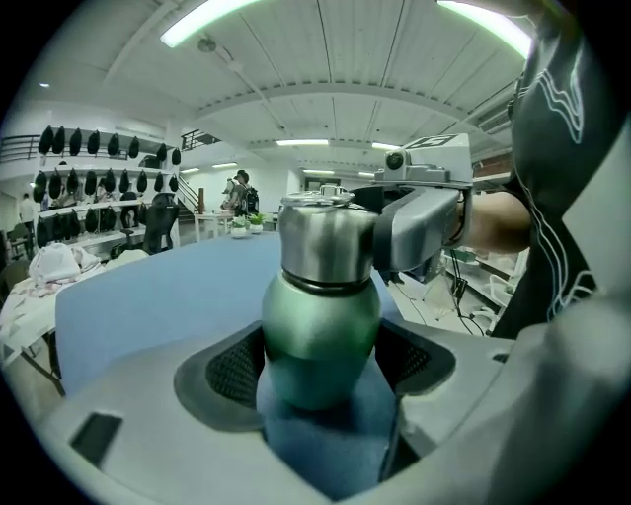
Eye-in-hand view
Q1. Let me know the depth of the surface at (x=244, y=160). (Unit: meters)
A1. Roughly 4.59 meters.

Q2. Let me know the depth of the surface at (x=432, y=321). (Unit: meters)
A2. Roughly 1.32 meters.

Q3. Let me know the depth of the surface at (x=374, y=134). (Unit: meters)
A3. Roughly 2.79 meters.

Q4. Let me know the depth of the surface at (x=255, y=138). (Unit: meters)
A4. Roughly 3.42 meters.

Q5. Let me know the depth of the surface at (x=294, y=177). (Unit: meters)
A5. Roughly 4.87 meters.

